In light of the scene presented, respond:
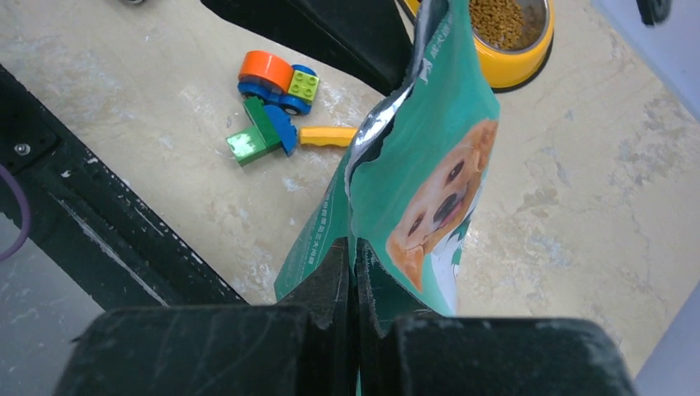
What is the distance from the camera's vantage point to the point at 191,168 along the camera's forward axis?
444 mm

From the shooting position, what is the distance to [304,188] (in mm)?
467

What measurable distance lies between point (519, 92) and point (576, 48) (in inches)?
5.36

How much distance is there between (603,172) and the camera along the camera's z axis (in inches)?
21.78

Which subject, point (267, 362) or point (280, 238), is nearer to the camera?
point (267, 362)

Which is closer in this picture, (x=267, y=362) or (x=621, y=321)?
(x=267, y=362)

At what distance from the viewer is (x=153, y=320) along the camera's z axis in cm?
3.3

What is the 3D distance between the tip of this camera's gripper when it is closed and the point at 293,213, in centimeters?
32.3

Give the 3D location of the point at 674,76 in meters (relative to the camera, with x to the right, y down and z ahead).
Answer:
(0.532, -0.212, 0.592)

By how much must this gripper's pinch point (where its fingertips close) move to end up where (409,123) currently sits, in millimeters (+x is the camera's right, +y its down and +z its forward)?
(20, -54, -21)

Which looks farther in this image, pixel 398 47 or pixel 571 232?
pixel 571 232

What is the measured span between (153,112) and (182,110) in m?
0.03

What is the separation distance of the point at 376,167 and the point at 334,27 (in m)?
0.05

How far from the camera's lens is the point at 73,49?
1.423 feet

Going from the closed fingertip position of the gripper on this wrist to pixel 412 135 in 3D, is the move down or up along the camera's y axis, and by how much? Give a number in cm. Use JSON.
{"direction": "up", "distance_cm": 5.1}

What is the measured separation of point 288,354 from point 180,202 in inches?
17.99

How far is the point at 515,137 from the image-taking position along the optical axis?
531mm

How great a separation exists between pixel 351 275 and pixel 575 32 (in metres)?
0.66

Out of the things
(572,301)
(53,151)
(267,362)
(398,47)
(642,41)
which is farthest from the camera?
(642,41)

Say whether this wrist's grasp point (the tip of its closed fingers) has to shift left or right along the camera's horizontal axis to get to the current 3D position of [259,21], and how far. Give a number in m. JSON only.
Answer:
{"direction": "left", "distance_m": 0.028}

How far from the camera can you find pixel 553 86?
553 millimetres

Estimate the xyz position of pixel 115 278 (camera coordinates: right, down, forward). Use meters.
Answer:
(-0.279, 0.087, 0.409)

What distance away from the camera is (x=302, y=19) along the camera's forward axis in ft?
0.34

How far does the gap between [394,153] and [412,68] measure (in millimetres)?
30

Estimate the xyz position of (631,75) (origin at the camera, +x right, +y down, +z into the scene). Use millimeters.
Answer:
(453, -210, 583)

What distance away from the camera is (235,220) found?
0.45m

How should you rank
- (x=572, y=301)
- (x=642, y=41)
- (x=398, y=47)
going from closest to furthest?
(x=398, y=47), (x=572, y=301), (x=642, y=41)
